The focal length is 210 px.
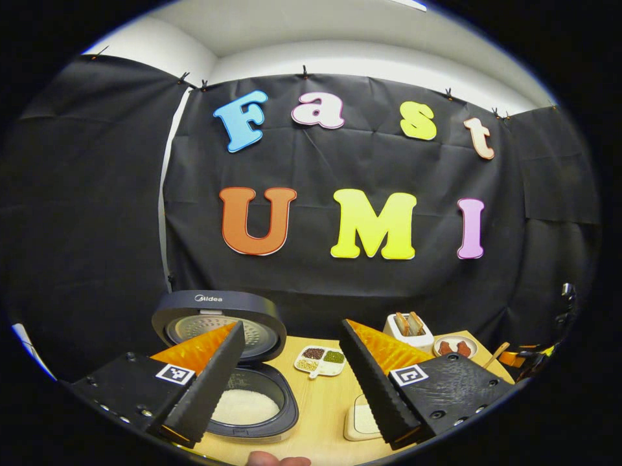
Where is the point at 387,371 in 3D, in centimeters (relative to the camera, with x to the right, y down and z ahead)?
(3.8, 7.4, 7.2)

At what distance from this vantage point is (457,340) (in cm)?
52.4

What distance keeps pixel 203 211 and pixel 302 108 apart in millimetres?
666

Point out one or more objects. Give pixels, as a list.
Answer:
- pale tray (364,420)
- rice cooker (246,394)

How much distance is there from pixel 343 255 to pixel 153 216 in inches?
31.70

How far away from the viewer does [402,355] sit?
8.7 centimetres

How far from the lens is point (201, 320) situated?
0.25m

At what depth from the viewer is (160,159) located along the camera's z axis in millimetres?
681

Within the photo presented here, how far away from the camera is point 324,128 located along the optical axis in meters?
0.76

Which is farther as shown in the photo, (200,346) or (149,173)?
(149,173)

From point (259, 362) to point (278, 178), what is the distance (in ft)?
2.31

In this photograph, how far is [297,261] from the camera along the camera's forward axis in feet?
2.50

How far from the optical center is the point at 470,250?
2.243 ft

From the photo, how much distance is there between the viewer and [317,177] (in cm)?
77.5

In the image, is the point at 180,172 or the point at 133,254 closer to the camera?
the point at 133,254

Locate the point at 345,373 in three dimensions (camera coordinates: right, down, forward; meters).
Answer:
(0.105, 0.447, 0.448)

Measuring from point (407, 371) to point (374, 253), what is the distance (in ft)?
2.30
